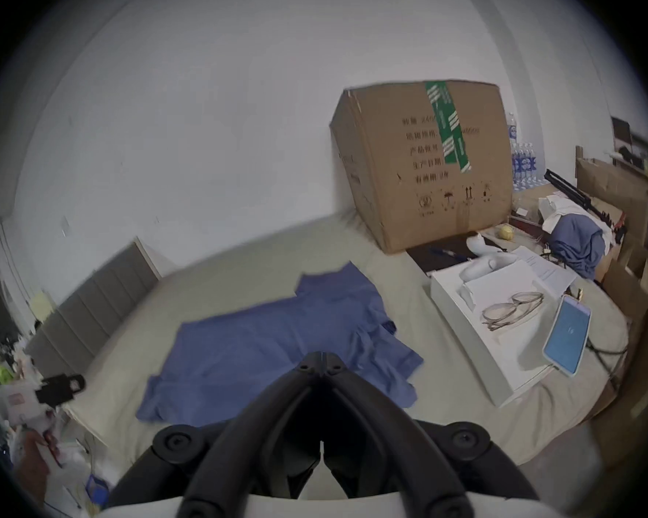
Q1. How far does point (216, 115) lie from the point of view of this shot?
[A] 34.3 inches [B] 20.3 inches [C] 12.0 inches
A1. [A]

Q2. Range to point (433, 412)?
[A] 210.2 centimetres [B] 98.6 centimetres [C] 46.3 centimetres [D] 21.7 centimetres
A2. [D]

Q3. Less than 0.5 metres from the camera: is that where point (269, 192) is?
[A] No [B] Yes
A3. [A]

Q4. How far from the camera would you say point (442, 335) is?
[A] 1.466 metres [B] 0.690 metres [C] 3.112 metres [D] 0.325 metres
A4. [D]

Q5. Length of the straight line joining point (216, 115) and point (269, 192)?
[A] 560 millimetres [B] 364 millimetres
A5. [A]

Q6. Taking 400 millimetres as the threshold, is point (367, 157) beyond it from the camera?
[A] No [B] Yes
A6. [B]

